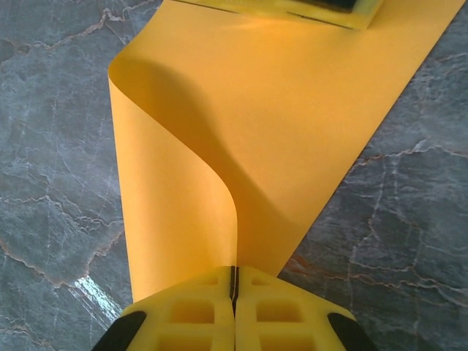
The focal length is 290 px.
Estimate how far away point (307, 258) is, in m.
0.09
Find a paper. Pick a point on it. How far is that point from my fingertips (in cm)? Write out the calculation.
Where the fingertips would meet: at (238, 280), depth ≈ 9.3 cm
Paper: at (244, 115), depth ≈ 9.7 cm
Ahead = object depth - fingertip depth = 9.7 - 9.3 = 0.4 cm
Right of the fingertips ≈ 0.2 cm
Down from the fingertips ≈ -5.5 cm
Distance = √(ahead² + right² + down²) = √(0.4² + 0.2² + (-5.5)²) = 5.5 cm
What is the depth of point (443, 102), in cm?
7.6
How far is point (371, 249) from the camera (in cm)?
8.2
